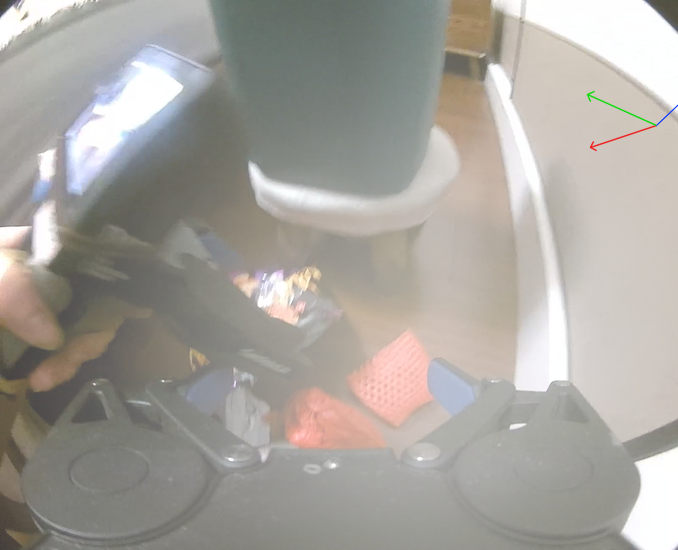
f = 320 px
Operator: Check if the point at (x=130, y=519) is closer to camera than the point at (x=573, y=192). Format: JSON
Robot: {"answer": true}
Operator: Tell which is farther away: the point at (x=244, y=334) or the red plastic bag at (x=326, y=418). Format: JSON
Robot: {"answer": "red plastic bag at (x=326, y=418)"}
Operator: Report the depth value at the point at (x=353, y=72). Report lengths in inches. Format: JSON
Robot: {"answer_in": 7.7}
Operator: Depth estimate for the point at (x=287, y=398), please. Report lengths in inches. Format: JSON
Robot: {"answer_in": 14.3}
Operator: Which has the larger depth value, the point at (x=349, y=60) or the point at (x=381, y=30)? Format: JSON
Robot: {"answer": "point at (x=349, y=60)"}
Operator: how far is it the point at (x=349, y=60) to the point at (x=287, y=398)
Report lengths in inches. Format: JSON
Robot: {"answer_in": 14.0}
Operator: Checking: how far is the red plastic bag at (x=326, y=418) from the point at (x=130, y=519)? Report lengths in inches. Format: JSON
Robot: {"answer_in": 11.5}
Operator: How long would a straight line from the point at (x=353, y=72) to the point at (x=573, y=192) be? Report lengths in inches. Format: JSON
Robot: {"answer_in": 11.6}
